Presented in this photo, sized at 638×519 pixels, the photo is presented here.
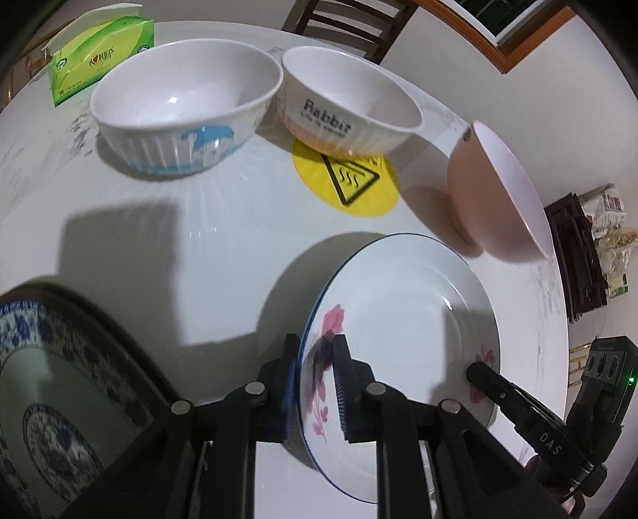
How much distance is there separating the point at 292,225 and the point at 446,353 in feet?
0.48

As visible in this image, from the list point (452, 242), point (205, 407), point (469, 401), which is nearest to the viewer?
point (205, 407)

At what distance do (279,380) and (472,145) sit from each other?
8.15 inches

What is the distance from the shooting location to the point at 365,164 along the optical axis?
7.58 inches

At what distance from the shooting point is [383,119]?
0.18 m

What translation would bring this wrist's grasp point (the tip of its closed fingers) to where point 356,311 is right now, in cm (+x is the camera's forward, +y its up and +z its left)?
(1.1, 1.4, -2.5)

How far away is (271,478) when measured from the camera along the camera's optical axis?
0.329 ft

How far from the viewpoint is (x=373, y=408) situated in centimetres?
7.1

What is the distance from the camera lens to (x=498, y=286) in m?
0.23

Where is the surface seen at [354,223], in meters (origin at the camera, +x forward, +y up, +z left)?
(0.168, 0.037, -0.028)

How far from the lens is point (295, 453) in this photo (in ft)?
0.36

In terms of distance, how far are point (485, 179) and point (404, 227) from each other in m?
0.08

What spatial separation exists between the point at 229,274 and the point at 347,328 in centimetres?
7.3

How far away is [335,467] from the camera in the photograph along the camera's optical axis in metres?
0.10

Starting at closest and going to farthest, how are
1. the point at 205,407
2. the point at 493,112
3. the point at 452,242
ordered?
the point at 205,407 < the point at 452,242 < the point at 493,112

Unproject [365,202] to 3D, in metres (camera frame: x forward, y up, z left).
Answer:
(0.178, 0.056, -0.039)

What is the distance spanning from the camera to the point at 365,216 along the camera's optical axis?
0.571 ft

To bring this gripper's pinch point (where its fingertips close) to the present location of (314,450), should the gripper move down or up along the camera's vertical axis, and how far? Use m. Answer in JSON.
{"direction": "down", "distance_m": 0.046}

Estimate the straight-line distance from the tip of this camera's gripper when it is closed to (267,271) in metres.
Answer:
0.05

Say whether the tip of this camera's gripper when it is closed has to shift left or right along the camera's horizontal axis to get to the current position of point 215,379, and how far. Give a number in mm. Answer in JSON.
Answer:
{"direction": "left", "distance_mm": 50}

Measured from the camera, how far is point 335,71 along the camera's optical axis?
0.16 meters

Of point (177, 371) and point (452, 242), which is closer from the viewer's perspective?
point (177, 371)

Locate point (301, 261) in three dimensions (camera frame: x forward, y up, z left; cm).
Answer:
(14.5, 0.9, 0.8)

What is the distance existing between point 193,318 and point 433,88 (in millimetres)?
574

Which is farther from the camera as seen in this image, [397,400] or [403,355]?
[403,355]

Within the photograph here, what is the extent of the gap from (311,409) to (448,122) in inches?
18.57

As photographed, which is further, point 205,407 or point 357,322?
point 357,322
